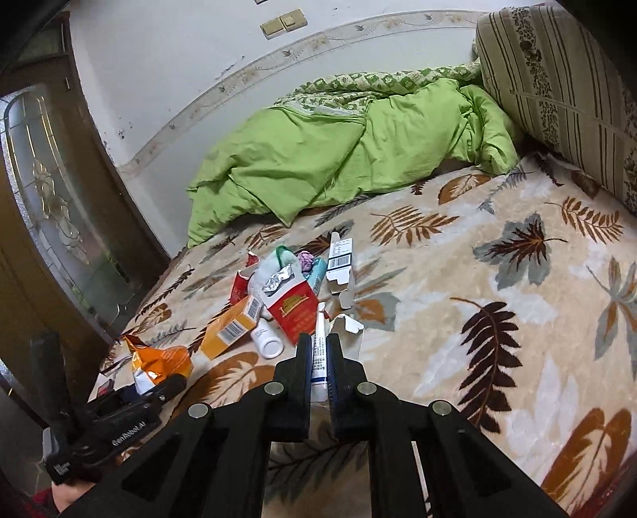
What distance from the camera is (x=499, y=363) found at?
152mm

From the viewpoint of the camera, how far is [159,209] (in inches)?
42.18

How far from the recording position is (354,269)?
356 millimetres

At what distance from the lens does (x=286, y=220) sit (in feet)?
1.947

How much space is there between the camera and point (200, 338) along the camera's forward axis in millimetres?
364

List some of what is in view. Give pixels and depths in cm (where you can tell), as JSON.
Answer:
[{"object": "flat white medicine box", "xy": [340, 259], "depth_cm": 32.7}, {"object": "white bottle", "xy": [267, 339], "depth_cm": 27.1}, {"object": "green quilt", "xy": [339, 159], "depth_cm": 55.7}, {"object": "glass door", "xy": [60, 219]}, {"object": "orange box", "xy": [231, 329], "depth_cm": 29.0}, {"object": "red carton", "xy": [297, 311], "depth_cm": 27.3}]

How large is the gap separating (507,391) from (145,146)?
143.2cm

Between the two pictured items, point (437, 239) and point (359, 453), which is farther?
point (437, 239)

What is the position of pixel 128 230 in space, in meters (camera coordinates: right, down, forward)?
(-0.903, -0.215, 0.924)

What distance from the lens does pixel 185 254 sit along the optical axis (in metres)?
0.788

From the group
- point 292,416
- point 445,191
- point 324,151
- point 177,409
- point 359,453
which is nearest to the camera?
point 292,416

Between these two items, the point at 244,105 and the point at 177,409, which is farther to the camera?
the point at 244,105

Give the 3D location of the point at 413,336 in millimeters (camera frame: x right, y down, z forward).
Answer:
(99, 61, 223)

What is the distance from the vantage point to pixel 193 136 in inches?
33.31

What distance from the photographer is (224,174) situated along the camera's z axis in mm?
625

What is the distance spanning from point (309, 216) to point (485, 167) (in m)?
0.464

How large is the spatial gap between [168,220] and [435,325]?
130.2 cm

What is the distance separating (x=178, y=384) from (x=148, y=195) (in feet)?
4.033
